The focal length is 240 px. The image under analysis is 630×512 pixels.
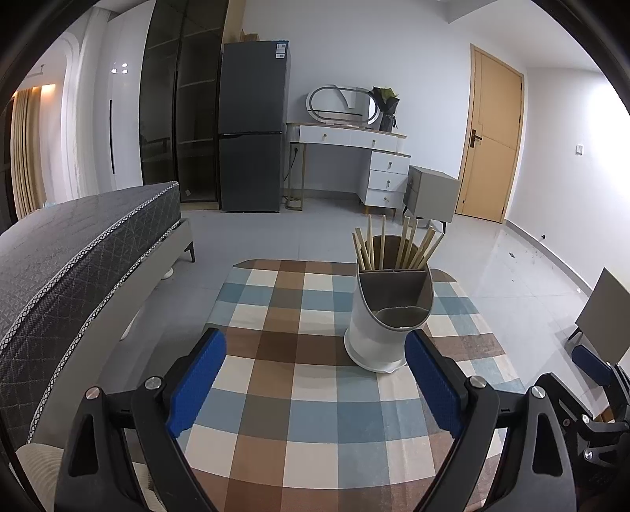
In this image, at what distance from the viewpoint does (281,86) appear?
133.1cm

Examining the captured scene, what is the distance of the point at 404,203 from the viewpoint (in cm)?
200.4

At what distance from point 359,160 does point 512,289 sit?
174.9 centimetres

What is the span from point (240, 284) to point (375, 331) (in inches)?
12.72

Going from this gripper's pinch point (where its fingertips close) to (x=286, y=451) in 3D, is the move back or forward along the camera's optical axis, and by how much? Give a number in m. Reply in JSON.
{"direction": "forward", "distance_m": 0.099}

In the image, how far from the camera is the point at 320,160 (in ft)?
7.072

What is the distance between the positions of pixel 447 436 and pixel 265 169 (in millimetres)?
1819

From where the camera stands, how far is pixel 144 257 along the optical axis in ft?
2.438

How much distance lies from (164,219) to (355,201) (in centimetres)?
179.4

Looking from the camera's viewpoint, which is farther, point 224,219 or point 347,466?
point 224,219

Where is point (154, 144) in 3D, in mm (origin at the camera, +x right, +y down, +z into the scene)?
(-1363, -1062, 1543)

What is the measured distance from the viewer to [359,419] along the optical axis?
27.2 cm

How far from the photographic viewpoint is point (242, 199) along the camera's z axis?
1794mm

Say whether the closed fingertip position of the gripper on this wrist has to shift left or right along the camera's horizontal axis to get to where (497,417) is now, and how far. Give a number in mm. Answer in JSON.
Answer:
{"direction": "right", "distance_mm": 58}

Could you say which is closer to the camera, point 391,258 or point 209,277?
point 391,258

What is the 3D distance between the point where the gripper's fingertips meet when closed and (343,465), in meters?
0.219

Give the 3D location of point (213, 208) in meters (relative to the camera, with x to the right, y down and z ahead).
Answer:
(-0.853, -0.505, 1.890)

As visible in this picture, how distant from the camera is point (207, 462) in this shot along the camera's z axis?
0.651ft

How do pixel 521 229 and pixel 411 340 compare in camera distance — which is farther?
pixel 521 229

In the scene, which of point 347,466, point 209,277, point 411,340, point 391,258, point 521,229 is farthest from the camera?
point 521,229

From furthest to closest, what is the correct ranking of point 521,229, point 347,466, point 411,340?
point 521,229 > point 347,466 > point 411,340

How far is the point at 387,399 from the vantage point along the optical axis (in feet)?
0.978

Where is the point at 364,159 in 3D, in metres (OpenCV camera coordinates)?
(0.436, -0.944, 1.928)

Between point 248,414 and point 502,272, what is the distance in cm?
177.9

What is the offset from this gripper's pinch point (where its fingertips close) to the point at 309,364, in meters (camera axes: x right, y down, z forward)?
(-0.007, 0.111, 0.219)

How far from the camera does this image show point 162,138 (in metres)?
1.524

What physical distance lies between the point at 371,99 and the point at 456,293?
79.59 inches
